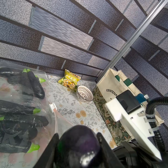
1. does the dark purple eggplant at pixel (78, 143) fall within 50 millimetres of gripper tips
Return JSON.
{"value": true}
